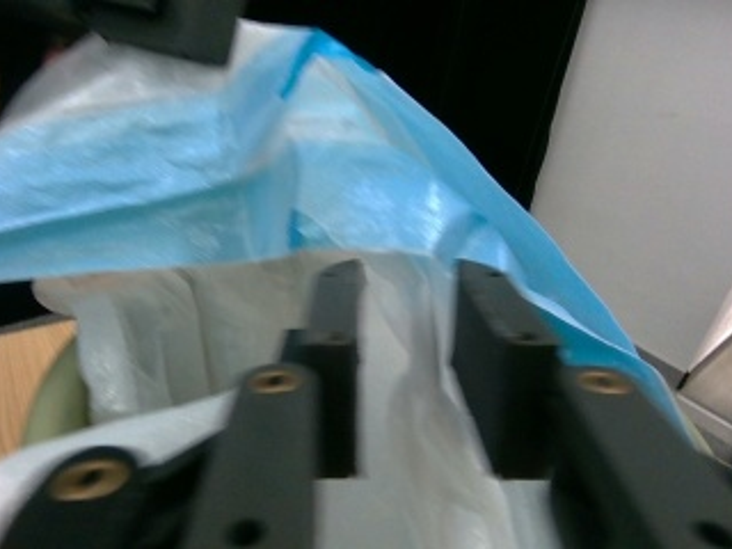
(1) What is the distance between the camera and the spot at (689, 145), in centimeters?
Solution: ~150.6 centimeters.
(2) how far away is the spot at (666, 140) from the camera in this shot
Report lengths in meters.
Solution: ~1.550 meters.
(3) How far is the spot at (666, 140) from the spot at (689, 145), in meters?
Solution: ~0.067 meters.
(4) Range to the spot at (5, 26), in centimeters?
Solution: ~15.1 centimeters.
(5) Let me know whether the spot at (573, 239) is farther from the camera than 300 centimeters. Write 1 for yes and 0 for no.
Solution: 0
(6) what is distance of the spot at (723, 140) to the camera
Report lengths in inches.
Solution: ~56.8 inches.
